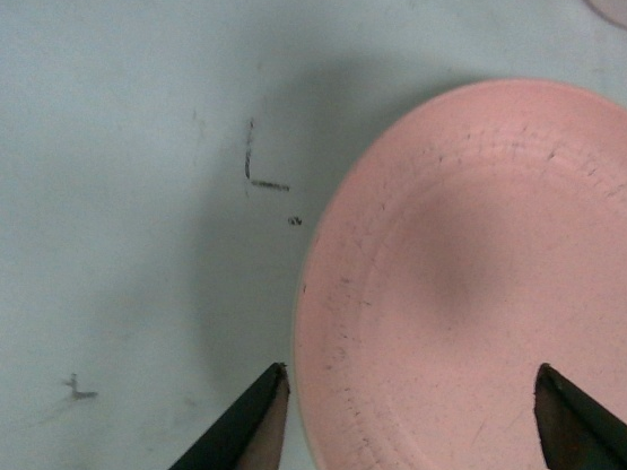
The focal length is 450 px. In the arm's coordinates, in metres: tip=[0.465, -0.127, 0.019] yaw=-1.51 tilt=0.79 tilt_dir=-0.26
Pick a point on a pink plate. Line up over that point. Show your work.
Pink plate: at (508, 311)
Going straight down, the gripper lands at: (327, 366)
Offset right in the image: about 0.090 m
Offset up in the image: about 0.027 m
Image right, in the arm's axes = (cos(yaw), sin(yaw)) = (cos(-1.51), sin(-1.51)) = (0.061, -0.998)
Image up, in the arm's axes = (-sin(yaw), cos(yaw)) = (0.998, 0.061)
Move = offset right * image right + offset up * image up = 0.090 * (0.061, -0.998) + 0.027 * (0.998, 0.061) = (0.032, -0.088) m
Target = tip + move = (0.465, -0.127) + (0.032, -0.088) = (0.497, -0.215) m
Distance to move = sqrt(0.032^2 + (-0.088)^2) = 0.094 m
Lined up to begin with (within 0.02 m)? 0.094 >= 0.02, so no
